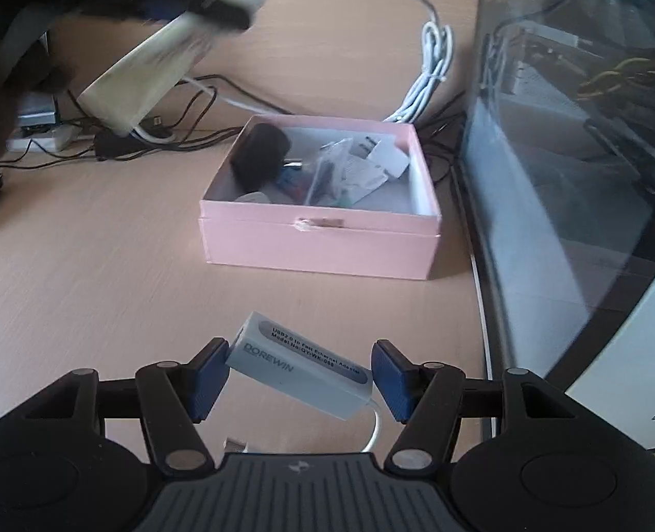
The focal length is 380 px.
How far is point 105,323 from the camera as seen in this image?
0.284 meters

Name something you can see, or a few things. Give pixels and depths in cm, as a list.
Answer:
- counter (63, 279): 31.6 cm
- adapter (302, 374): 13.1 cm
- pink box (320, 245): 31.8 cm

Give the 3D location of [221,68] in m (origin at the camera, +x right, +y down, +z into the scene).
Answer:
(-0.147, -0.282, 0.481)

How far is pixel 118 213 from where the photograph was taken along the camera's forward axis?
0.395m

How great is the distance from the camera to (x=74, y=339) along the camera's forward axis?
0.268 m

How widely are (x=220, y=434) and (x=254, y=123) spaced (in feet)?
1.131

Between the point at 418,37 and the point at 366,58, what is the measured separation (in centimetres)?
7.5

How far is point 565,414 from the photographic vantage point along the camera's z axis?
0.068 m

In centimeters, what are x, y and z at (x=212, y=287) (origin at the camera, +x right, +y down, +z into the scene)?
(-9.9, 1.9, 32.2)

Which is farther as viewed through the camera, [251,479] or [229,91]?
[229,91]

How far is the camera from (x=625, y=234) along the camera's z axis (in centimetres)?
11.7

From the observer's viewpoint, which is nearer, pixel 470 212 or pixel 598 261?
pixel 598 261

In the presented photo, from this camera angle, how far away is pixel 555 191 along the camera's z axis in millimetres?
197

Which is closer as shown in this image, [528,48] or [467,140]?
[528,48]

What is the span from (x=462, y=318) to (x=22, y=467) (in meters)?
0.314

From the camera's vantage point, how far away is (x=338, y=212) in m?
0.298

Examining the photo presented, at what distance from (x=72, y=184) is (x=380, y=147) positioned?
423mm

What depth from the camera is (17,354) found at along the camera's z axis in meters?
0.247
